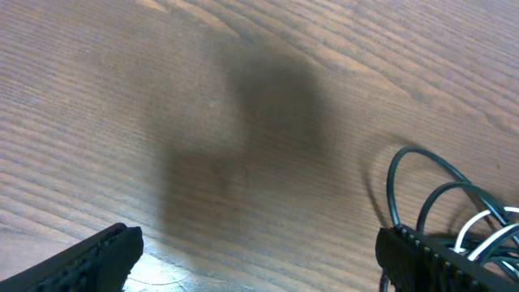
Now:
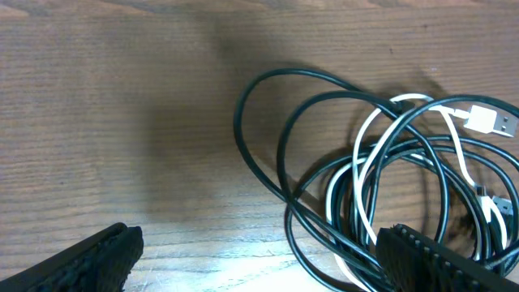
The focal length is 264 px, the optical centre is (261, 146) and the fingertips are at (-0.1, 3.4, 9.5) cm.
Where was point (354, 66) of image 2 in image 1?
[466, 168]
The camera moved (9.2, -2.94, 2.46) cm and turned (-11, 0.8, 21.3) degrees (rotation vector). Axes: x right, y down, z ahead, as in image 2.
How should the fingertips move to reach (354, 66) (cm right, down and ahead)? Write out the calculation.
Match in image 1: (466, 168)
Lens distortion: small
Without the rotation = (466, 168) rotated by (11, -0.8, -21.3) degrees = (451, 41)
Shift in x = 451 - 354 = 97 px
Pixels from centre = 451 - 261 = 190 px
Depth = (focal length * move right - pixels from centre * move ahead) / shift = (264 * 9.2 - 190 * 2.46) / 97 = (2428.8 - 467.4) / 97 = 1961.4 / 97 = 20.2 cm
Right of the camera = (x - centre x) * depth / focal length = (354 - 261) * 20.2 / 264 = 7.1 cm
Down from the camera = (y - centre y) * depth / focal length = (66 - 146) * 20.2 / 264 = -6.1 cm
From the fingertips = (right, down, depth) - fingertips = (7.1, -6.1, 20.2) - (-0.1, 3.4, 9.5) = (7.2, -9.5, 10.7) cm
Between the fingers? no
